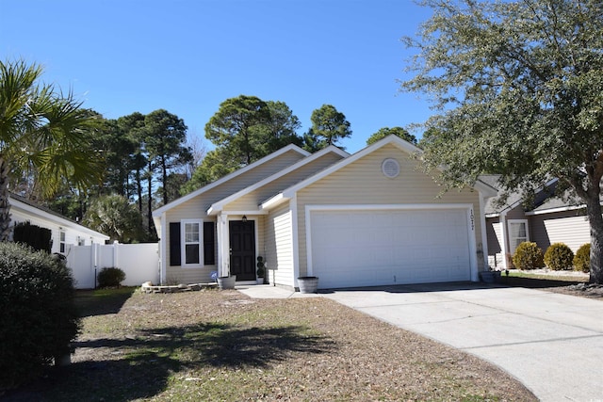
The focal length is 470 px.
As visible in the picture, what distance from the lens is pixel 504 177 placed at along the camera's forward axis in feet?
43.3

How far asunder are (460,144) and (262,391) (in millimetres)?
8785

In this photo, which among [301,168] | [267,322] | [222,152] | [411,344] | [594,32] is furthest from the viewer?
[222,152]

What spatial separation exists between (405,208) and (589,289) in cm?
508

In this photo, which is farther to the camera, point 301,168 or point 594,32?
point 301,168

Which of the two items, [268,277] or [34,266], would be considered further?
[268,277]

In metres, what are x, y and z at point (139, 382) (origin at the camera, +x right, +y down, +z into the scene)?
(-1.76, 1.98, 5.15)

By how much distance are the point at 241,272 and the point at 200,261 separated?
1699 mm

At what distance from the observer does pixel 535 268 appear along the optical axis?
1991 centimetres

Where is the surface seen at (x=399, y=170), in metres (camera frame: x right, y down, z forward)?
(2.97, -0.91, 14.26)

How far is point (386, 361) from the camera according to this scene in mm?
5727

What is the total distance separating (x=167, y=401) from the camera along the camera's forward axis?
454cm

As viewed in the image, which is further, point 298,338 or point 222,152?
point 222,152

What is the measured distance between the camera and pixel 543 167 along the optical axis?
10.1m

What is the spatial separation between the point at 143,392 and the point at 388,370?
2656 millimetres

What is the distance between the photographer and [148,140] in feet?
126

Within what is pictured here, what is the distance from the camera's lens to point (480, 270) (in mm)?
14445

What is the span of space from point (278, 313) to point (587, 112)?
722 cm

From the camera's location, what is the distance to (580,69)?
1034 cm

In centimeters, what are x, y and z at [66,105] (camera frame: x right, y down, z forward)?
(-376, -152, 756)

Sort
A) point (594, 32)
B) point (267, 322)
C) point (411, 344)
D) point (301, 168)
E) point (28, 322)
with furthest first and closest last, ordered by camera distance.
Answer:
point (301, 168) → point (594, 32) → point (267, 322) → point (411, 344) → point (28, 322)

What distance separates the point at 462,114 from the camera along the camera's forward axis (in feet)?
39.8

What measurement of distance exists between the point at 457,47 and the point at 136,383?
11043 millimetres
